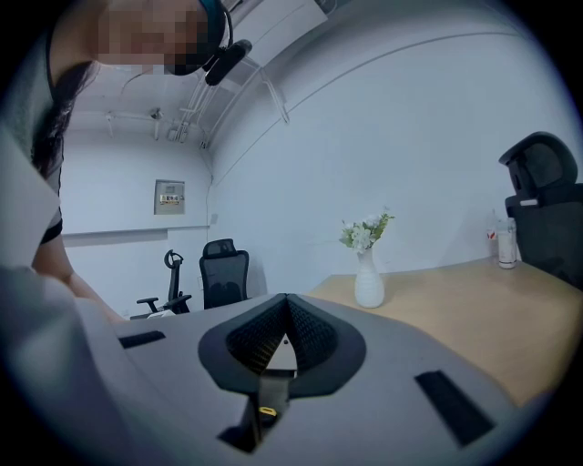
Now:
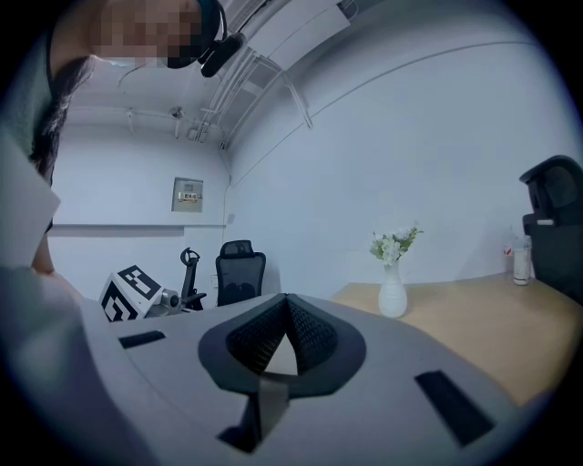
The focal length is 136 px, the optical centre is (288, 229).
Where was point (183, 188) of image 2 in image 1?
[165, 191]
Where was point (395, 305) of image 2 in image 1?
[372, 294]
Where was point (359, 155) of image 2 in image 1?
[334, 147]
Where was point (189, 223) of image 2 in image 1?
[172, 225]
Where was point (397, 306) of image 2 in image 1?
[374, 295]
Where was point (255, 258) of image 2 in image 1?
[238, 256]
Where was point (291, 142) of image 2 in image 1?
[269, 138]
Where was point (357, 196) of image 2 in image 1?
[334, 188]
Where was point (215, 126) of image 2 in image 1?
[195, 125]
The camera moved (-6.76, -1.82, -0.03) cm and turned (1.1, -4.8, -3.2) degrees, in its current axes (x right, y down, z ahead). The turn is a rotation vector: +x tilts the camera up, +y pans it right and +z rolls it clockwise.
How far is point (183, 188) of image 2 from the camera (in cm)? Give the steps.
Match in image 1: (165, 191)
Lens distortion: too large to triangulate
Depth: about 181.1 cm
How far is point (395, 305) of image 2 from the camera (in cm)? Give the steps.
Match in image 1: (372, 294)
Lens distortion: too large to triangulate
Depth: about 34.9 cm
